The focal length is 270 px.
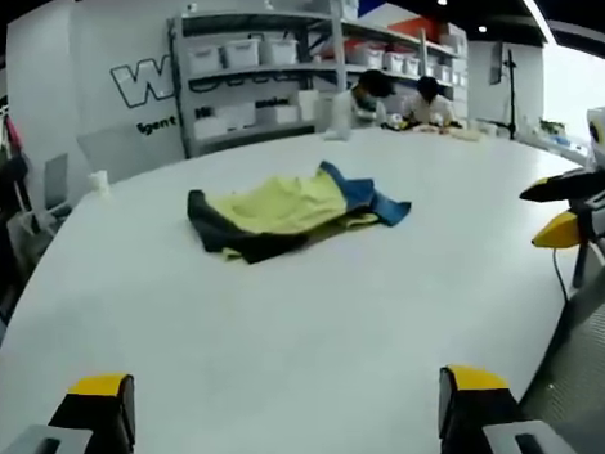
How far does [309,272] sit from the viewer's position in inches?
12.32

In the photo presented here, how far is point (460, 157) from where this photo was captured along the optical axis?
815 mm

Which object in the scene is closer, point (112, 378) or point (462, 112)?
point (112, 378)

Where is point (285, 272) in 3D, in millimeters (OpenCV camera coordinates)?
(-20, 53, 318)

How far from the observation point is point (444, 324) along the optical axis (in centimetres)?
22.1

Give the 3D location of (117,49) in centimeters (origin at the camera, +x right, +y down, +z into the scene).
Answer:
(-168.9, -173.2, 171.8)

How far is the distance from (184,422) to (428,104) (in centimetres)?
212.2

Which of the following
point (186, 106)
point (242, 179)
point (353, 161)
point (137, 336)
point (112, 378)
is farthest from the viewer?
point (186, 106)

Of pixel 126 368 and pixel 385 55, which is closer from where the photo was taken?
pixel 126 368

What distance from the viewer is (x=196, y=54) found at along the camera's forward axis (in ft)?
5.738

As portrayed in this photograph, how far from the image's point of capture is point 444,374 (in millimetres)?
90

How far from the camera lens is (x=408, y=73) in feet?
9.622

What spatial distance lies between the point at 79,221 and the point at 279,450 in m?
0.745

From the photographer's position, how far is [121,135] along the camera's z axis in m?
1.086

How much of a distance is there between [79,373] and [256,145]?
1.073m

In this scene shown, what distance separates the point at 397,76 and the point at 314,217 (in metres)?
3.269

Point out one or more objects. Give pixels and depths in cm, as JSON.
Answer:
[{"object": "crumpled garment", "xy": [291, 210], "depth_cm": 42.5}]

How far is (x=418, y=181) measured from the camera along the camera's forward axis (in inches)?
22.83
